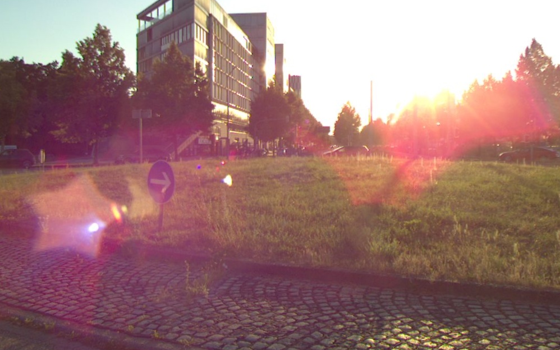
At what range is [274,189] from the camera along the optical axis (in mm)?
13331

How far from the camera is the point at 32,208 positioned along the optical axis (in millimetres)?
9783

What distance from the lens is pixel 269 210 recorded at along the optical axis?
9414 mm

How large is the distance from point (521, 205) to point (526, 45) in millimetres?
70428

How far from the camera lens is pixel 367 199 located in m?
9.50

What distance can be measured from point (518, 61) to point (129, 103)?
5085 cm

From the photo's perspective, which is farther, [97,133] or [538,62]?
[538,62]

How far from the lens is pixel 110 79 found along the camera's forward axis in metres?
53.5

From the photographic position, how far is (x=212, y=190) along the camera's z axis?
44.3 ft

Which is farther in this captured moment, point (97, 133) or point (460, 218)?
point (97, 133)

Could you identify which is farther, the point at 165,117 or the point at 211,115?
the point at 211,115

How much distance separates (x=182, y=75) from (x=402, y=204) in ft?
167

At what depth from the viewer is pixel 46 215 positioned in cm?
905

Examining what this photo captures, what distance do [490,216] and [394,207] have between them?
1.39 metres

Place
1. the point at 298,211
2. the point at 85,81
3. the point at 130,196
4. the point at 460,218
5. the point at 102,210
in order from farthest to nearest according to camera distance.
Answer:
the point at 85,81
the point at 130,196
the point at 102,210
the point at 298,211
the point at 460,218

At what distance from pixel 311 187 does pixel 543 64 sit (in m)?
67.6

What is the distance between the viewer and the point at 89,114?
167 feet

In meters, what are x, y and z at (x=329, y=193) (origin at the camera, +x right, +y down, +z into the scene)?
(1.02, 0.37, 11.78)

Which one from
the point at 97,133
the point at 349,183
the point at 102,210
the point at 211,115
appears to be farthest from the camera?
the point at 211,115

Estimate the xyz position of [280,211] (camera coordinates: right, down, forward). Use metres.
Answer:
(0.00, 0.56, 9.14)

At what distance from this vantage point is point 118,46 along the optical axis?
184ft

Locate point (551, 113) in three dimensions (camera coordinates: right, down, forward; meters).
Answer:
(34.32, -7.70, 70.98)

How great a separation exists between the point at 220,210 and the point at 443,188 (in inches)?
211
